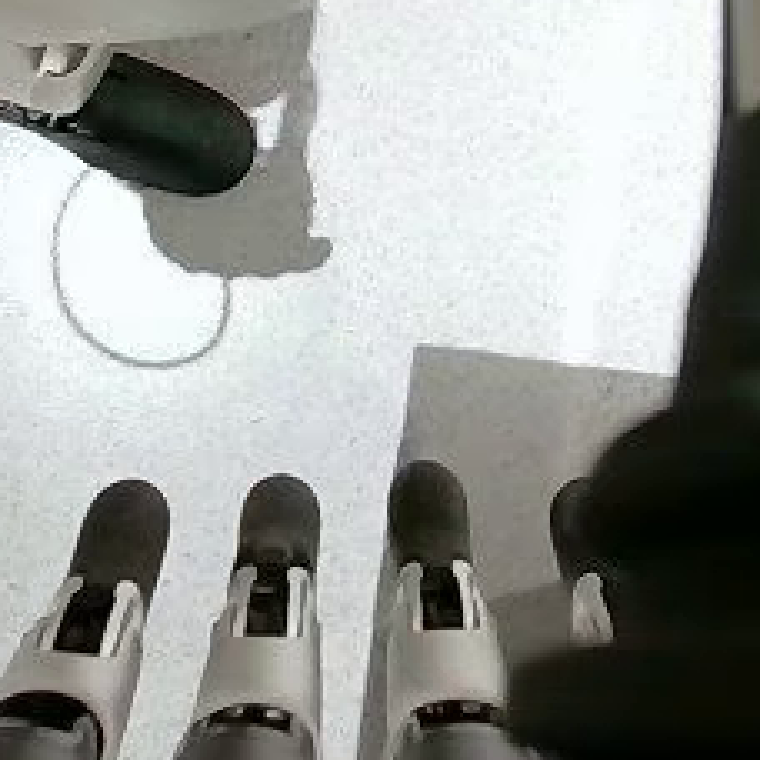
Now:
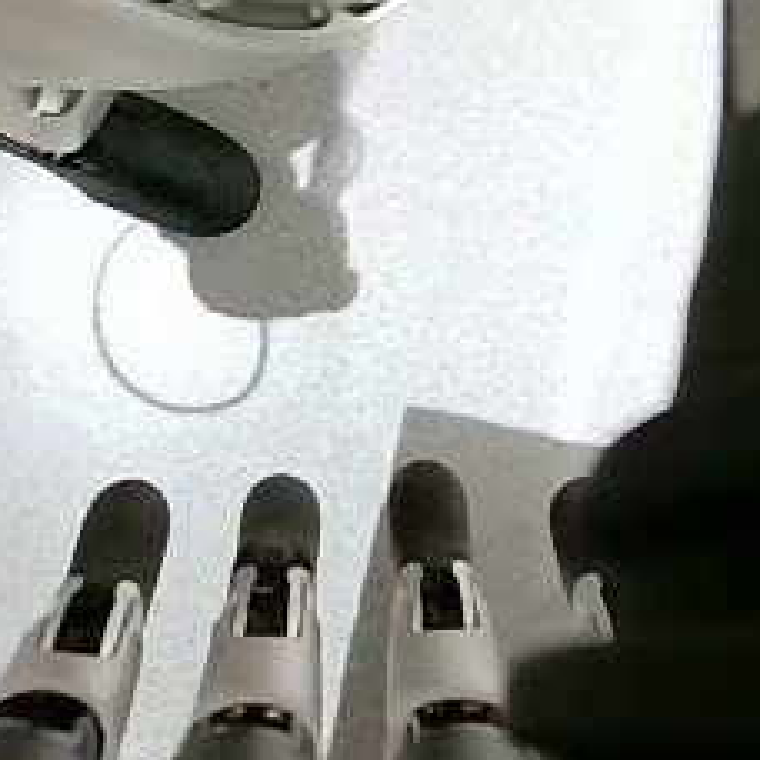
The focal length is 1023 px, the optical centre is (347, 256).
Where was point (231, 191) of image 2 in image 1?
[228, 148]
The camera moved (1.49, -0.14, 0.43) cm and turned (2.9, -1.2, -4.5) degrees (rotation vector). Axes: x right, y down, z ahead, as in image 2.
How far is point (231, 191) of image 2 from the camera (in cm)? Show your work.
In image 1: (228, 148)
Lens distortion: small
With the camera's turn undone = (228, 148) rotated by (-2.9, 1.2, 4.5) degrees = (257, 192)
Shift in x = 257 - 231 = 26 px
Pixels from centre = 257 - 347 = -90 px
Depth = (focal length * move right - pixels from centre * move ahead) / shift = (1023 * 1.49 - (-90) * 0.43) / 26 = (1524.27 - (-38.7)) / 26 = 1562.97 / 26 = 60.1 cm
